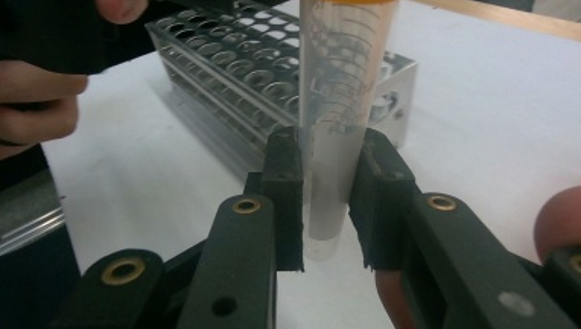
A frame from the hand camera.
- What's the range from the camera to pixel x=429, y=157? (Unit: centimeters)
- 25.1cm from the camera.
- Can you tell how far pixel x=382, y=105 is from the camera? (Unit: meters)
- About 0.218m from the camera.
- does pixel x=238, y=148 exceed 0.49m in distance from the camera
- no
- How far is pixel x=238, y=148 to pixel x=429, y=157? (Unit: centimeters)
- About 15.6cm, straight-line.
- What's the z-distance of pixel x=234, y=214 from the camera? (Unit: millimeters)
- I'd say 69mm.
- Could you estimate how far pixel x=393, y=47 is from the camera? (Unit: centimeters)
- Roughly 38.2cm from the viewpoint.
